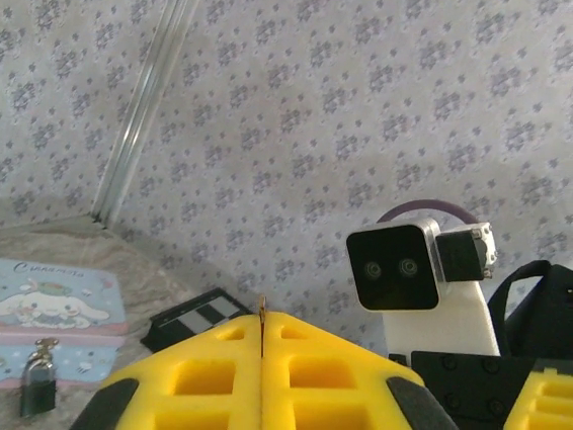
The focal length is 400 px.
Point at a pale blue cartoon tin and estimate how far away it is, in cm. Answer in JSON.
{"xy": [27, 318], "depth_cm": 41.5}
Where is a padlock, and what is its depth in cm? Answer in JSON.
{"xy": [37, 385], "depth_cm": 40.1}
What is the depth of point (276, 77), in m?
0.746
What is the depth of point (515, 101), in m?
0.608
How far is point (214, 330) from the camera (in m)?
0.082
